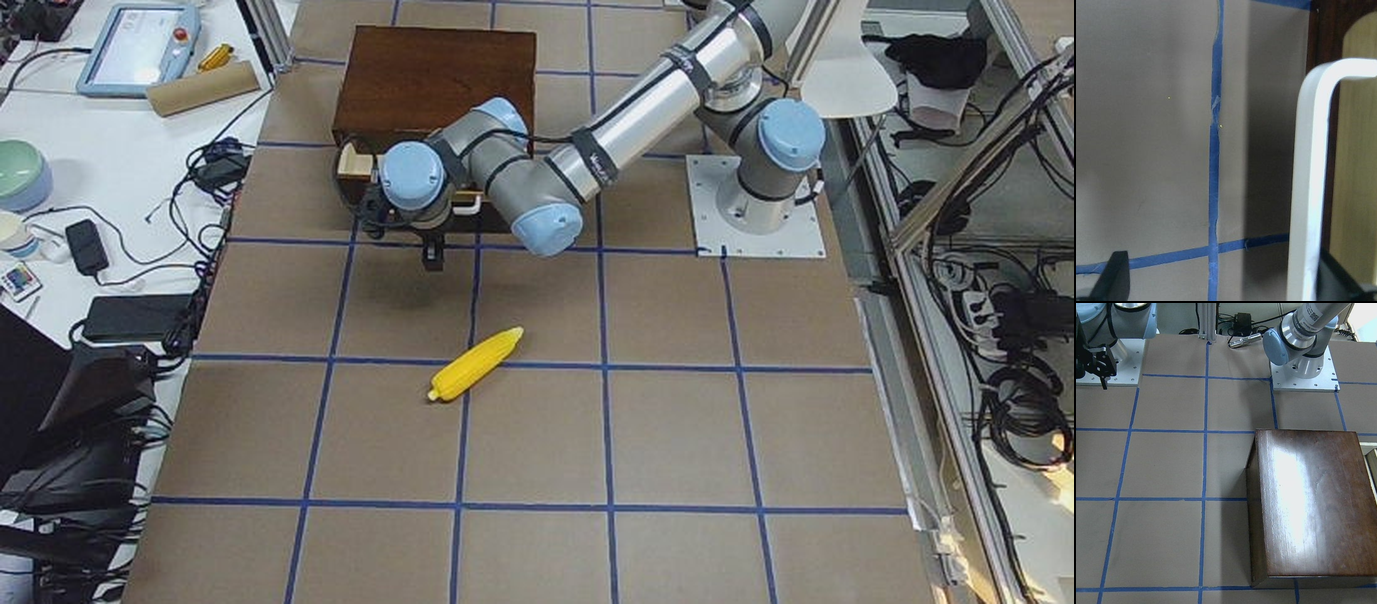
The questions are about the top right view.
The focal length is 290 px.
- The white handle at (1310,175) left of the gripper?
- No.
